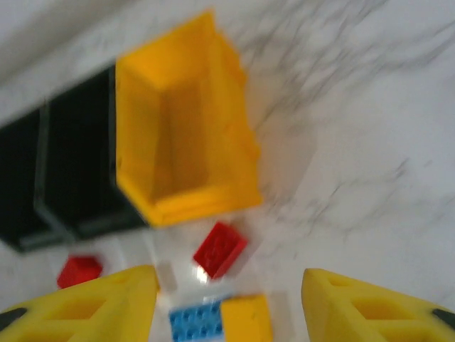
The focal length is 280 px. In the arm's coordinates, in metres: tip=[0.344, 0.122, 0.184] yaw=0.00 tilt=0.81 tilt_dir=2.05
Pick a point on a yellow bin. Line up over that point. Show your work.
Yellow bin: at (178, 142)
Going straight down, the gripper lands at: (317, 262)
Offset right in the picture ≈ -0.148 m
Offset up in the picture ≈ 0.134 m
Picture right, in the arm's axes = (cos(yaw), sin(yaw)) = (cos(0.00), sin(0.00)) = (1.000, 0.000)
Picture up, in the arm's axes = (-sin(yaw), cos(yaw)) = (0.000, 1.000)
Move = offset right × picture right + offset up × picture up = -0.148 × (1.000, 0.000) + 0.134 × (0.000, 1.000) = (-0.148, 0.134) m
New position = tip + move = (0.344, 0.122) + (-0.148, 0.134) = (0.196, 0.256) m
Distance to move = √((-0.148)² + 0.134²) = 0.200 m
Already lined up (within 0.02 m)? 0.200 ≥ 0.02, so no
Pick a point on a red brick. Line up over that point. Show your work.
Red brick: at (221, 248)
Going straight down, the gripper lands at: (317, 262)
Offset right in the picture ≈ -0.083 m
Offset up in the picture ≈ 0.012 m
Picture right, in the arm's axes = (cos(yaw), sin(yaw)) = (cos(0.00), sin(0.00)) = (1.000, 0.000)
Picture up, in the arm's axes = (-sin(yaw), cos(yaw)) = (0.000, 1.000)
Move = offset right × picture right + offset up × picture up = -0.083 × (1.000, 0.000) + 0.012 × (0.000, 1.000) = (-0.083, 0.012) m
New position = tip + move = (0.344, 0.122) + (-0.083, 0.012) = (0.261, 0.134) m
Distance to move = √((-0.083)² + 0.012²) = 0.084 m
Already lined up (within 0.02 m)? 0.084 ≥ 0.02, so no
